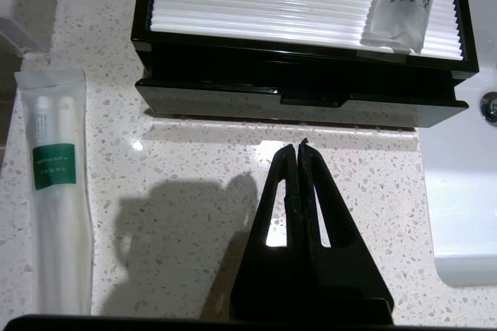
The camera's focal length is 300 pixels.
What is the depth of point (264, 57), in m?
0.18
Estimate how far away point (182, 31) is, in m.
0.17
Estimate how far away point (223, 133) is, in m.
0.23
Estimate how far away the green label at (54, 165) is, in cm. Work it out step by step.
True size ≈ 2.7 cm
Edge pixels: (53, 144), (55, 184)
Size in pixels = √((55 − 53)² + (184 − 144)²) = 40 px
Distance = focal length × true size / size in pixels = 300 × 2.7 / 40 = 20.2 cm
